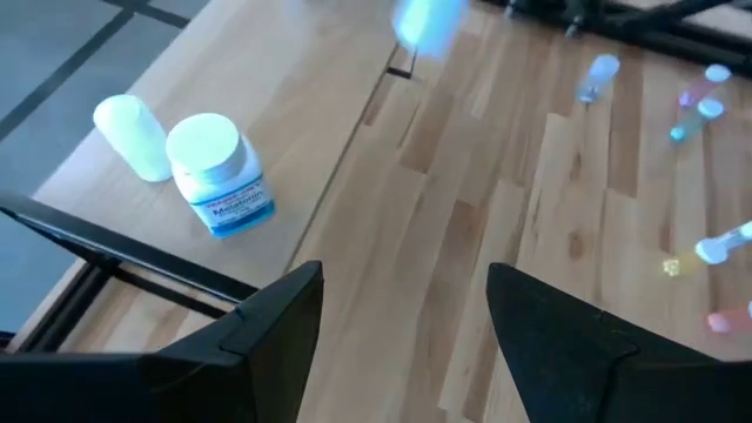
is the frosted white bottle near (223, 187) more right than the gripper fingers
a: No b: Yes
a: No
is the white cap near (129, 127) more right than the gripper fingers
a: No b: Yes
a: No
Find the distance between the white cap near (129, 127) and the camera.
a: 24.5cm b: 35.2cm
a: 24.5cm
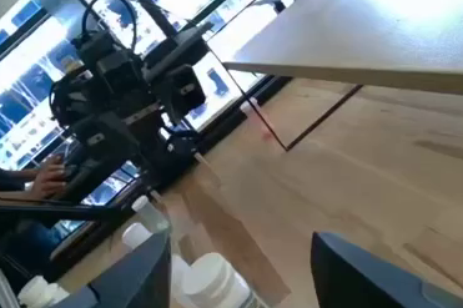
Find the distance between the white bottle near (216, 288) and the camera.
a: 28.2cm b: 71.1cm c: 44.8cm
a: 28.2cm
